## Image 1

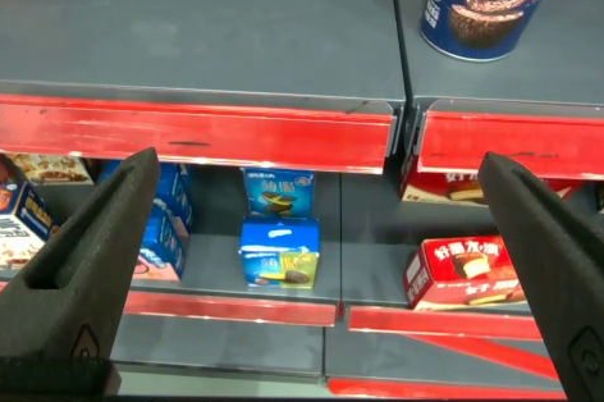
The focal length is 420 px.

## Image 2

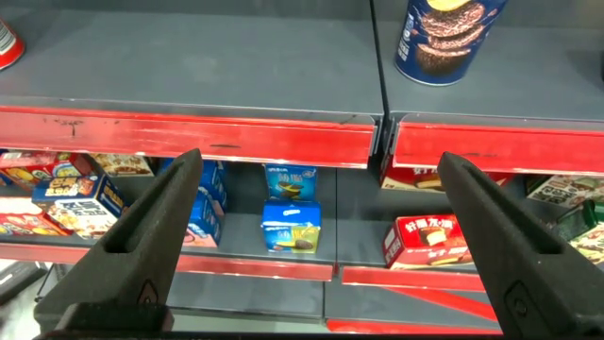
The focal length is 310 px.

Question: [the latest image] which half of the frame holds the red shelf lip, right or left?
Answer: right

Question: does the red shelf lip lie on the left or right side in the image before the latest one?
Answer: left

